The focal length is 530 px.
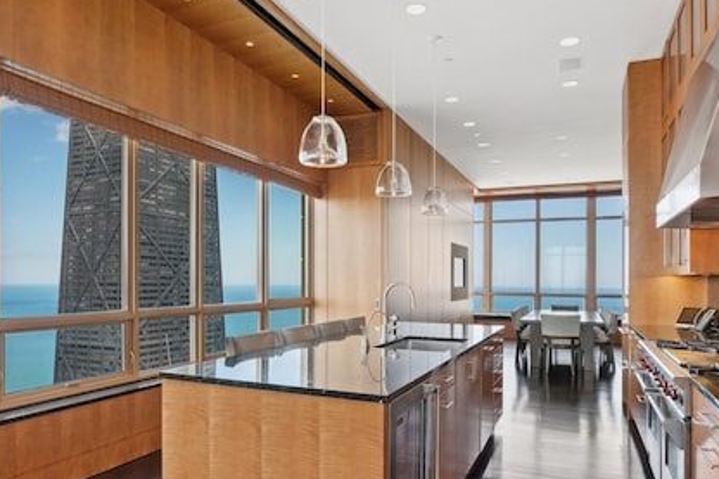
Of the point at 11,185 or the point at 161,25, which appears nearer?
the point at 11,185

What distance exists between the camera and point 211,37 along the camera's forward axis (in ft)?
15.6

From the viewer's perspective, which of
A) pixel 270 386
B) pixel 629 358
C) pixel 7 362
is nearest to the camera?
pixel 270 386

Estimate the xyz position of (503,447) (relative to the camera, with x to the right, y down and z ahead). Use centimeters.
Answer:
(117, 168, 415)

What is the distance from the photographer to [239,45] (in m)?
4.92

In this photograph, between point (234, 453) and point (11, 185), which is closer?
point (234, 453)

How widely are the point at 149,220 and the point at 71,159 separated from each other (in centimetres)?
75

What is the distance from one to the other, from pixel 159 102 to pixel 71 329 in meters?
1.83

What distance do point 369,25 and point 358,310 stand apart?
3.33m

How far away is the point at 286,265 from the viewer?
638 centimetres

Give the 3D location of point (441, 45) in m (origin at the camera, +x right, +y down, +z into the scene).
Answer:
(0.71, -1.67, 4.75)

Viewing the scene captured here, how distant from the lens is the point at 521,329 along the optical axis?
7794 millimetres

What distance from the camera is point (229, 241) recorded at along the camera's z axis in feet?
17.9

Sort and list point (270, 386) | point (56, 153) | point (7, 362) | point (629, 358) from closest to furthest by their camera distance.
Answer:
point (270, 386) < point (7, 362) < point (56, 153) < point (629, 358)

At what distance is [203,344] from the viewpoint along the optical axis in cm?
486

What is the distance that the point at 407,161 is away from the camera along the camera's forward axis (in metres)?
7.21

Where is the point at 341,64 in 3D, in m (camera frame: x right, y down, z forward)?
(-0.18, -1.70, 5.32)

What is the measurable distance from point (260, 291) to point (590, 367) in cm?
472

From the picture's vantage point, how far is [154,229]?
4.48 metres

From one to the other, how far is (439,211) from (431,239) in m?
3.58

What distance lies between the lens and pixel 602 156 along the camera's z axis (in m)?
8.75

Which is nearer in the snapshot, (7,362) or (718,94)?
(718,94)

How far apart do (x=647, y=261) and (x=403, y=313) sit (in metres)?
3.33
